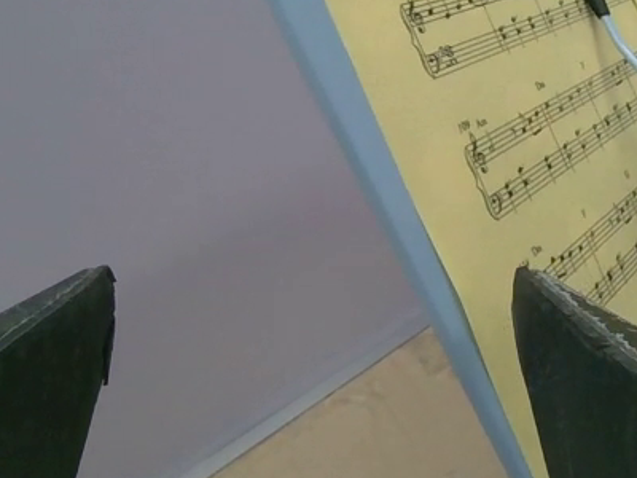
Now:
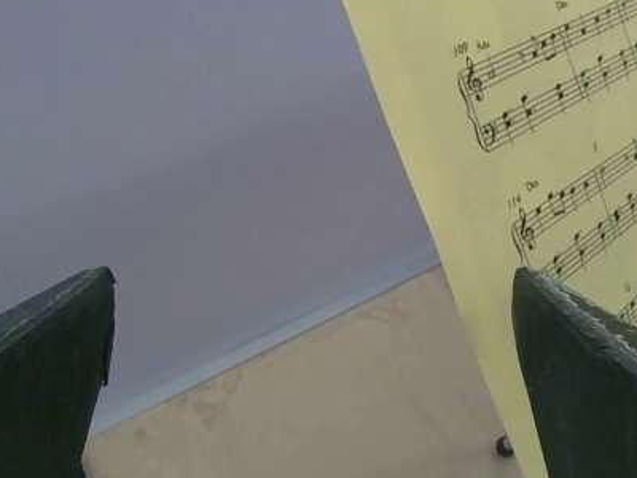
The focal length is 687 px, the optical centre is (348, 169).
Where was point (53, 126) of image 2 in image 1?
[9, 250]
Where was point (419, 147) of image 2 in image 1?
moved
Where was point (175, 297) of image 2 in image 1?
[148, 408]
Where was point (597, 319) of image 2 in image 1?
on the gripper
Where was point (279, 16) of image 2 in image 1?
[229, 116]
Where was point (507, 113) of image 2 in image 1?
moved
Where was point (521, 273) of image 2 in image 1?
on the gripper
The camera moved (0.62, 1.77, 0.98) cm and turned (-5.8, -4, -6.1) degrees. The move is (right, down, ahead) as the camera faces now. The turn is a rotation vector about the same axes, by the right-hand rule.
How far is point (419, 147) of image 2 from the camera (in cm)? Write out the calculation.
Match in image 1: it moved, so can't triangulate
Depth by eye ~ 15.9 cm
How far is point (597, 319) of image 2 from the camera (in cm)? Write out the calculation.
Match in image 1: it moves with the camera, so can't triangulate
Depth by eye ~ 10.8 cm
